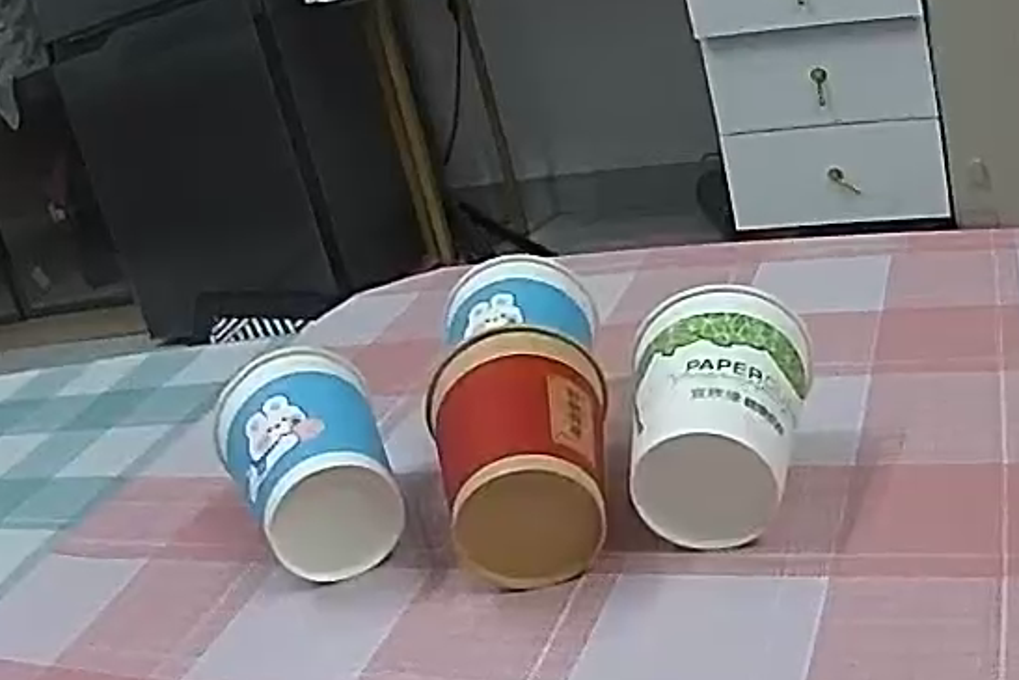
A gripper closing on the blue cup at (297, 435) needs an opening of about 5.9 cm.
